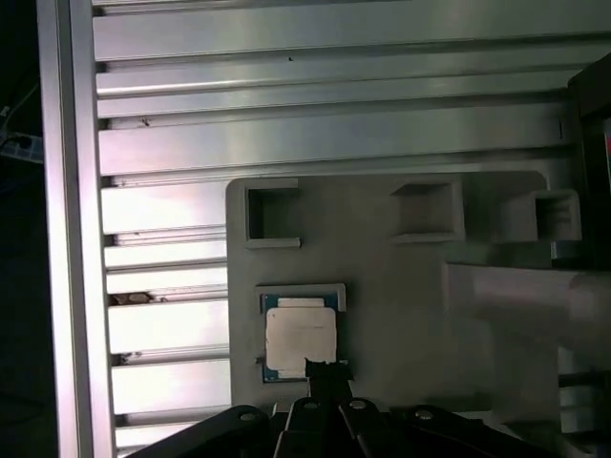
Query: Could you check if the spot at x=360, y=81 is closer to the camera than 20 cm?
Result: nope
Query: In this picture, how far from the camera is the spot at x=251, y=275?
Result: Maybe 24.6 cm.
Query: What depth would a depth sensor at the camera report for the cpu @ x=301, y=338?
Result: Maybe 23.1 cm.
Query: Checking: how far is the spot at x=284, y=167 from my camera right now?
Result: Approximately 25.8 cm.
